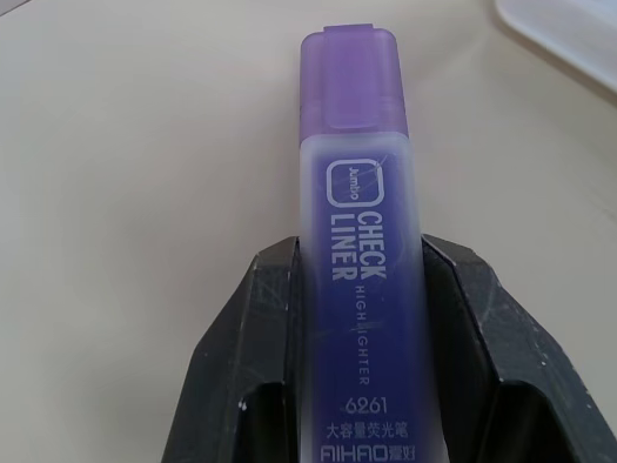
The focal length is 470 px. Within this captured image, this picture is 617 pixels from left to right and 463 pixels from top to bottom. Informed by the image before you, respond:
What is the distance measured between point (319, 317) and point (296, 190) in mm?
43

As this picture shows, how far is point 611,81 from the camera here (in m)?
0.12

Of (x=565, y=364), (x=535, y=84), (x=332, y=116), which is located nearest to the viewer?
(x=565, y=364)

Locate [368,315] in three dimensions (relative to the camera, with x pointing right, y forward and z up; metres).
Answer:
(0.010, 0.079, -0.014)

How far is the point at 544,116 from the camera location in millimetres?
119

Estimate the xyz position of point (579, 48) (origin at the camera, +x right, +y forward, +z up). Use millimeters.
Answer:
(75, 124, 51)

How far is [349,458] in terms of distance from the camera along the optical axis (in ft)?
0.24

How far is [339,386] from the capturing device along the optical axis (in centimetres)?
7.7

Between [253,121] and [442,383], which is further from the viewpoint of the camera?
[253,121]

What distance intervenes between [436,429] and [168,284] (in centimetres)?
6.5

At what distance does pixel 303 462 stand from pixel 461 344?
0.104 feet

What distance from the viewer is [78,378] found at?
9.8 centimetres

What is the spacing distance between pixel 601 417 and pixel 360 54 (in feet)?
0.27

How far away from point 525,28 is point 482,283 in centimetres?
9.6

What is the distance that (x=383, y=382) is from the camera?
0.08 meters

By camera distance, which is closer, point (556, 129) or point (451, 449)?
point (451, 449)

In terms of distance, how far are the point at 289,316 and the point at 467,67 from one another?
0.10 meters

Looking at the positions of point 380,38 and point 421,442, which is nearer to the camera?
point 421,442

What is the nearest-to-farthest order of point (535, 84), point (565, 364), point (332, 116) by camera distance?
1. point (565, 364)
2. point (332, 116)
3. point (535, 84)

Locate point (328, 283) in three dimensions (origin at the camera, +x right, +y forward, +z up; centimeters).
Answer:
(0.4, 8.3, -0.9)

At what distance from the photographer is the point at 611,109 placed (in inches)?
4.66

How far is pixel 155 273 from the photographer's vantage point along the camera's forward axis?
0.355ft

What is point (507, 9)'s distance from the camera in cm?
13.3
